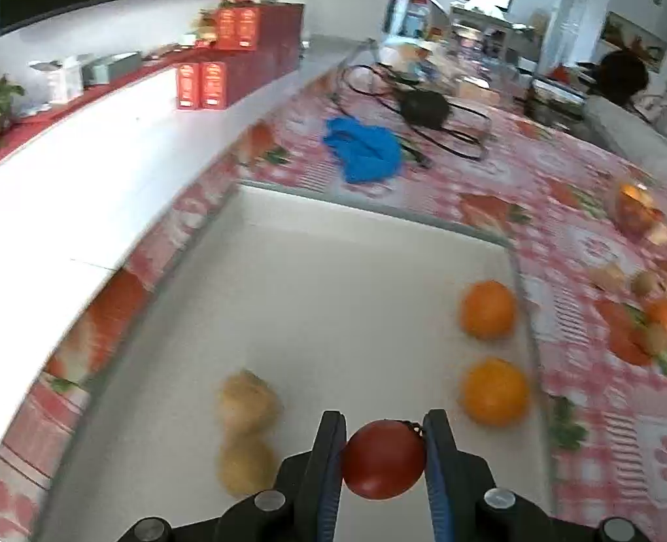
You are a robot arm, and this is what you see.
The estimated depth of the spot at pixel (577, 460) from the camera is 178 mm.
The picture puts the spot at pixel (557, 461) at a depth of 177 mm.
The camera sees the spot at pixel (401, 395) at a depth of 203 mm.
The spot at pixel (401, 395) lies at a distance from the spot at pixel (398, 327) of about 50 mm.
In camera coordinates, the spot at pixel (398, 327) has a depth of 241 mm.
